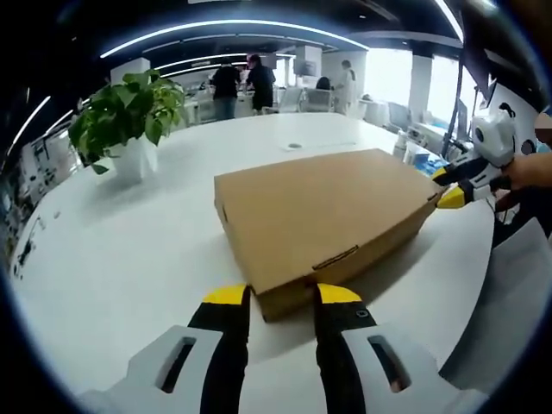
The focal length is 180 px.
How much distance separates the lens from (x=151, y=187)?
0.364m

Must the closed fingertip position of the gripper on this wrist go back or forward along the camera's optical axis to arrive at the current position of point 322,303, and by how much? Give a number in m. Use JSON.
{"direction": "back", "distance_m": 0.038}

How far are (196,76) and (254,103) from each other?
3.927m

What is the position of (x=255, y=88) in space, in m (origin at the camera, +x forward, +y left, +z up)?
(2.408, 0.424, 1.837)

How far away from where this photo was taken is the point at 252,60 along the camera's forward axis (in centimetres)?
224.2

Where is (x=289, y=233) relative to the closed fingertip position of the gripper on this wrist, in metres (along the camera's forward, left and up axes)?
(0.007, -0.007, 0.030)

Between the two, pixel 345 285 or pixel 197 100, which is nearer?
pixel 345 285

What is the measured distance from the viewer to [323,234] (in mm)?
131

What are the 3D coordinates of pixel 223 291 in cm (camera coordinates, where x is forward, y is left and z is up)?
(9.9, 3.6, -5.2)

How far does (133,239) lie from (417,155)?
2.328ft

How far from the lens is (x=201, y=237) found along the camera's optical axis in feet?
0.818

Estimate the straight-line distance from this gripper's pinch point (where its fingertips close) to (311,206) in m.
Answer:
0.065

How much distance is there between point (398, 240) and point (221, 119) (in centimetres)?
290.8

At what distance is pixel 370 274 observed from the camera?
20.0 centimetres

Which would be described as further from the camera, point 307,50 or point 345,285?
point 307,50

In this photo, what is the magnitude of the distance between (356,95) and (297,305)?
4.166m

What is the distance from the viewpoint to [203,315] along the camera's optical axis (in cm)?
7.3

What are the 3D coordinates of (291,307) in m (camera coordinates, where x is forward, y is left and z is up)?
(0.145, -0.007, -0.091)

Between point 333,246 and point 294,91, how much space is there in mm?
2816

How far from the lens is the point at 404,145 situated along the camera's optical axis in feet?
1.162

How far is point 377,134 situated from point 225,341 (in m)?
0.941

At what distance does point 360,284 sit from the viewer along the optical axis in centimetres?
19.1

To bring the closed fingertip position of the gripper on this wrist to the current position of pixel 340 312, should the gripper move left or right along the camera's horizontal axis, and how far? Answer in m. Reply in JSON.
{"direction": "right", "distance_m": 0.031}

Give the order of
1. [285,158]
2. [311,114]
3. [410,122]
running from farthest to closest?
[410,122] → [311,114] → [285,158]

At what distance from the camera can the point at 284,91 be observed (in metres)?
2.251

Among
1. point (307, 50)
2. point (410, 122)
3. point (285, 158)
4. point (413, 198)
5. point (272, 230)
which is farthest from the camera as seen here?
point (307, 50)
